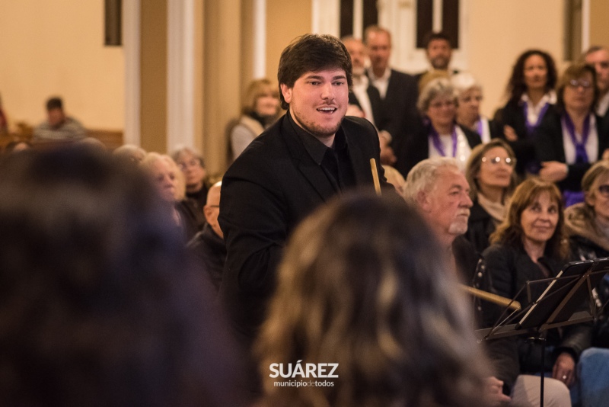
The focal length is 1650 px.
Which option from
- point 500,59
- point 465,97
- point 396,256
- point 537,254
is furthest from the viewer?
point 500,59

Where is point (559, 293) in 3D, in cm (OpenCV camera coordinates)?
(90, 32, 581)

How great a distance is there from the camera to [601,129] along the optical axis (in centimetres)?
1074

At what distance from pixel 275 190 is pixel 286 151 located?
19 centimetres

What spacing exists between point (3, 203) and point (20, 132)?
16.8 m

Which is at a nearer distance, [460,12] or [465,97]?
[465,97]

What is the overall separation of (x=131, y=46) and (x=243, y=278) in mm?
8599

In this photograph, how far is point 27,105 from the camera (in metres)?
20.9

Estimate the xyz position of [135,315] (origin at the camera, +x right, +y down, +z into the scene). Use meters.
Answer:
(-0.17, 0.11, 1.68)

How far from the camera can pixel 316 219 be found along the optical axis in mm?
2143

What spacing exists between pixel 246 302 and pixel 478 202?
4644mm

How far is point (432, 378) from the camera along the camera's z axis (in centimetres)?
211

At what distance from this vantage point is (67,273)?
164 centimetres

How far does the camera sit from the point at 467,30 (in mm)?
21619

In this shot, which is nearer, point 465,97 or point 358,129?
point 358,129

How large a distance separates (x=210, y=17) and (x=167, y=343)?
495 inches

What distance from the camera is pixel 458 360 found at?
209 cm

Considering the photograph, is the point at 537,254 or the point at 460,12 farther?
the point at 460,12

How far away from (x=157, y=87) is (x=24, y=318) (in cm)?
1157

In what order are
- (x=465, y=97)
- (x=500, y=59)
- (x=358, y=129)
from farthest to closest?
1. (x=500, y=59)
2. (x=465, y=97)
3. (x=358, y=129)

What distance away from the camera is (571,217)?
871 centimetres

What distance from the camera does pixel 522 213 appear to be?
7893 millimetres

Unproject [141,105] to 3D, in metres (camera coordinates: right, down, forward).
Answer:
(-1.30, -0.78, 13.14)
